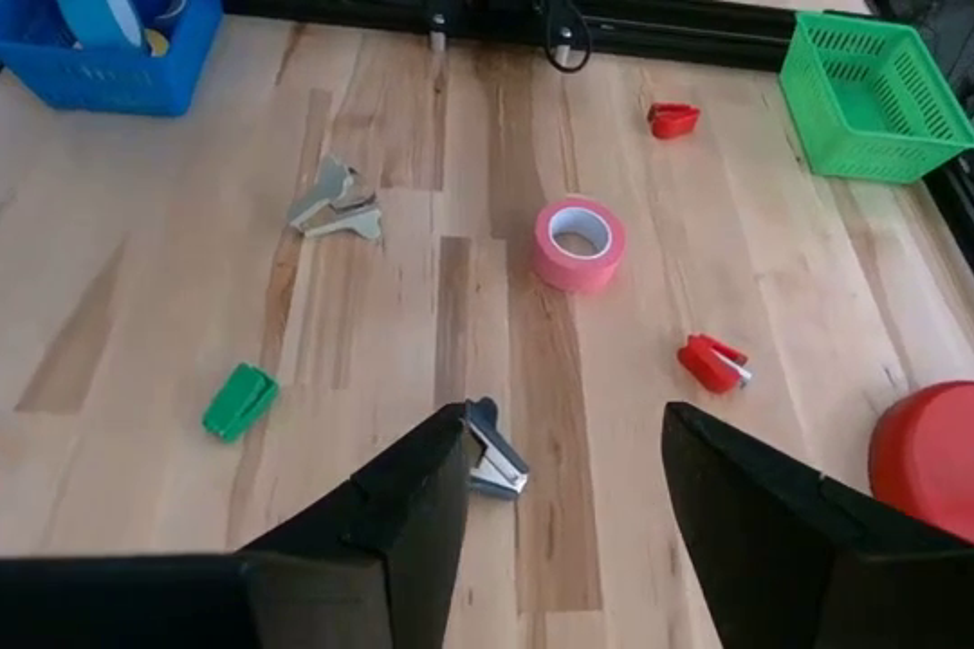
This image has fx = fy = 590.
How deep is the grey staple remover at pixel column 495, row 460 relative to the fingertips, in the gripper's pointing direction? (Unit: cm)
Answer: about 16.5cm
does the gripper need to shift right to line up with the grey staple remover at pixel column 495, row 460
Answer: no
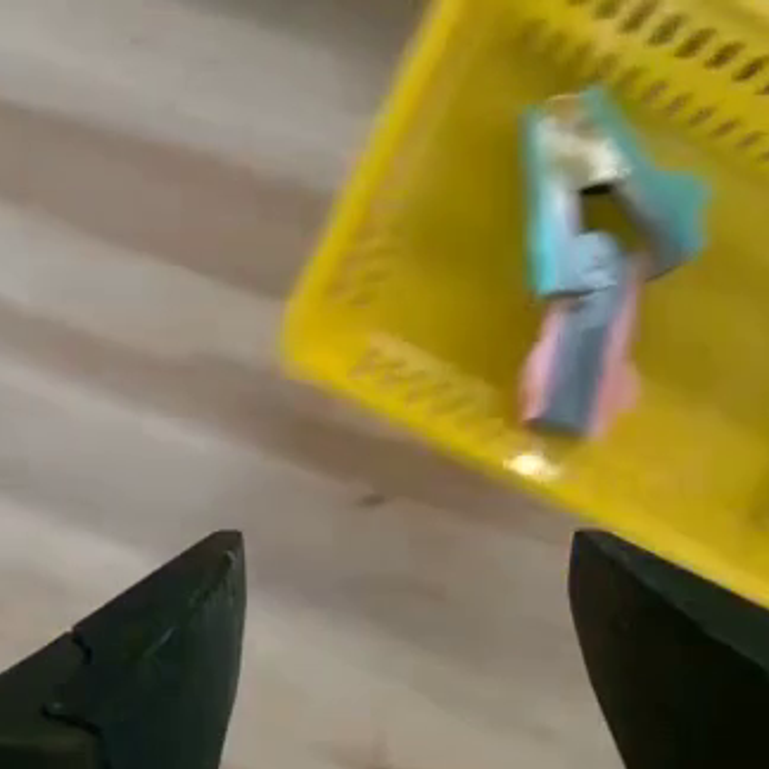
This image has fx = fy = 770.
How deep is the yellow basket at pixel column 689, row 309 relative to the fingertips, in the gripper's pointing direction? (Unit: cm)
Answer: about 12.0cm
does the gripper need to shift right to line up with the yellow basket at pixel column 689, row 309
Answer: yes
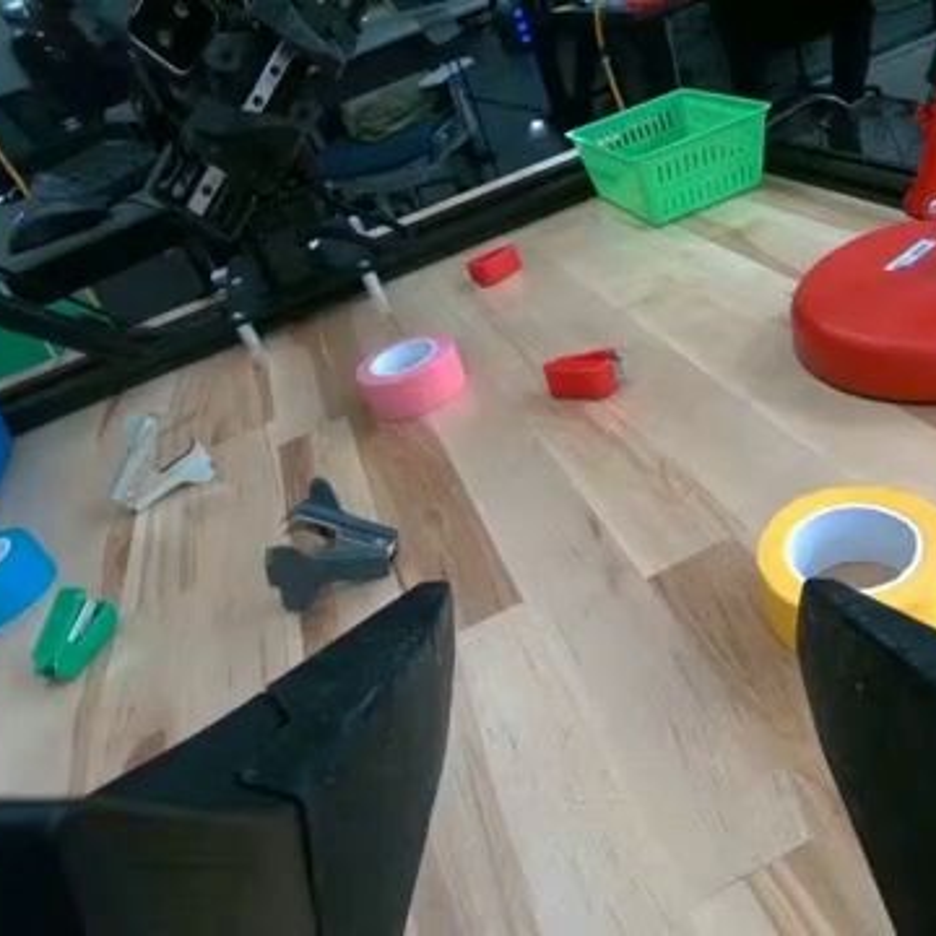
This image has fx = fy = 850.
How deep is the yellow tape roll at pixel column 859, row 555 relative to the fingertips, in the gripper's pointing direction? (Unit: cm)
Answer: about 15.7cm
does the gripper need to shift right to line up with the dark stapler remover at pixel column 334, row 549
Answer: no
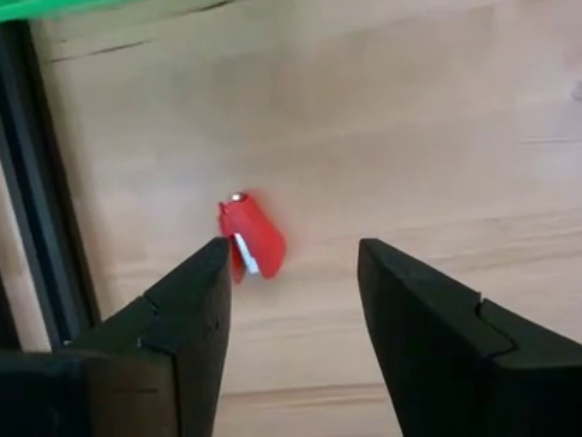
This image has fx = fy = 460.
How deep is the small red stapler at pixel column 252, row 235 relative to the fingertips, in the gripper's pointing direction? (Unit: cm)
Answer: about 9.1cm
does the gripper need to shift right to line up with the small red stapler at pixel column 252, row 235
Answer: no
